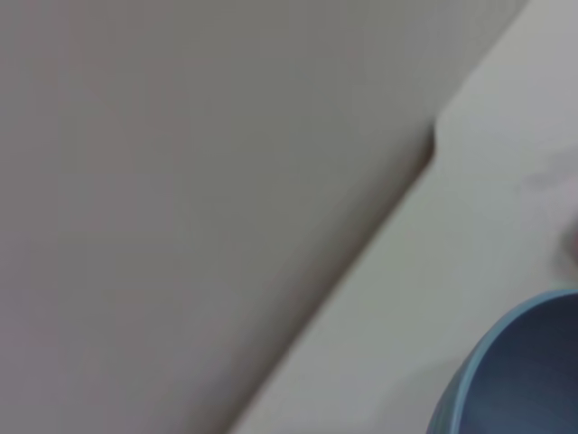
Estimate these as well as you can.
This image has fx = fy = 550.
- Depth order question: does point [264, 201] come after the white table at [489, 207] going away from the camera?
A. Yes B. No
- B.
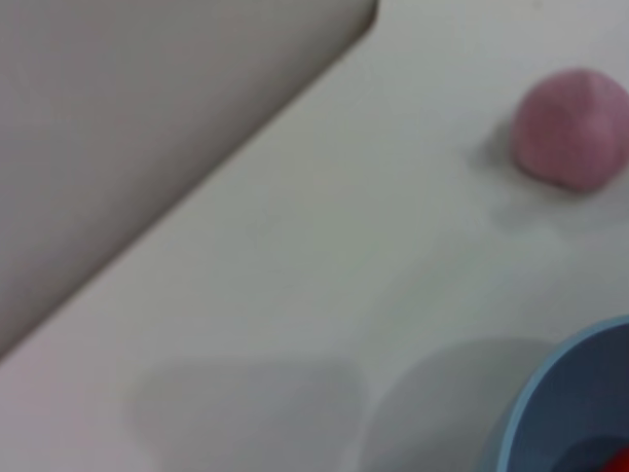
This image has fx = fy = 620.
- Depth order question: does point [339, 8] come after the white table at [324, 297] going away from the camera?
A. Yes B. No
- A.
